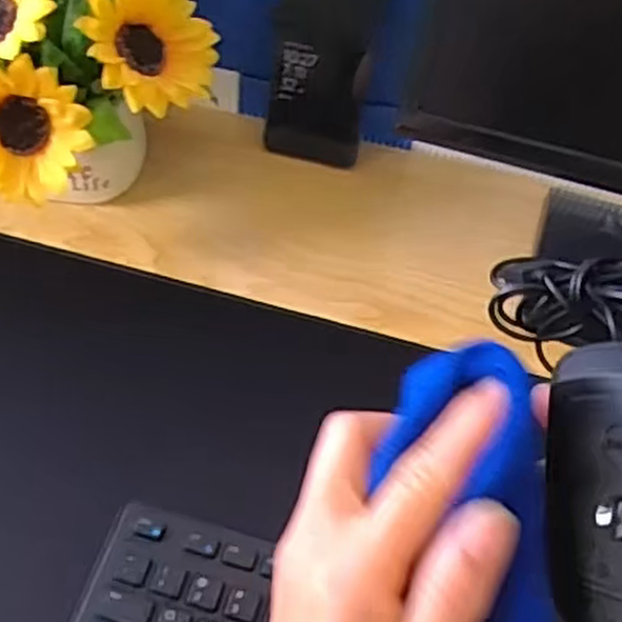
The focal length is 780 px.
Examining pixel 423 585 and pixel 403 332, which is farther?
pixel 403 332

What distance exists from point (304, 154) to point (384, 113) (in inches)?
2.77

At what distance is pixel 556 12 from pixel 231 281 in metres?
0.49

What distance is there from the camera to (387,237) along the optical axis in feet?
1.98

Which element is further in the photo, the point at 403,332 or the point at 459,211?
the point at 459,211

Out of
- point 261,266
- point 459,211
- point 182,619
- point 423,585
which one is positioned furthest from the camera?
point 459,211

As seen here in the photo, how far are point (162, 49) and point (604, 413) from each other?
0.37 metres

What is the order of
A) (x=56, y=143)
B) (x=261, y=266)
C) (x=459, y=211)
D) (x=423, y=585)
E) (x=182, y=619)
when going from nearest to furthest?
(x=423, y=585) → (x=182, y=619) → (x=56, y=143) → (x=261, y=266) → (x=459, y=211)

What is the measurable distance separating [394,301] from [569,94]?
1.417ft

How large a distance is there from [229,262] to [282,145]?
0.12 m

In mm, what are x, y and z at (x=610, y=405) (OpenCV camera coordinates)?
(99, 32, 266)

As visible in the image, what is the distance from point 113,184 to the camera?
57.7cm

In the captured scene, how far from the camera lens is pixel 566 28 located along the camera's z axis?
0.82 metres

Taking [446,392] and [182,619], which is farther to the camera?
[182,619]

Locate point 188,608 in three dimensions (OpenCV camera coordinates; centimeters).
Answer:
(-5.8, 14.3, 36.8)

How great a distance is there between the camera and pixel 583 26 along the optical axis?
816mm

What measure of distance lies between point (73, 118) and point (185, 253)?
5.21 inches

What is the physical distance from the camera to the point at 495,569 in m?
0.24

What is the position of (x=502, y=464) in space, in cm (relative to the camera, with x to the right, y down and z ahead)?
(5.9, 4.8, 24.6)

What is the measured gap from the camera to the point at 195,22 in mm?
506

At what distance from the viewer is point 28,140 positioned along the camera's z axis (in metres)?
0.50

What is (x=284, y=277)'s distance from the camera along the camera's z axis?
0.56m

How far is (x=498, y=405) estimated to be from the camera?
0.25 m
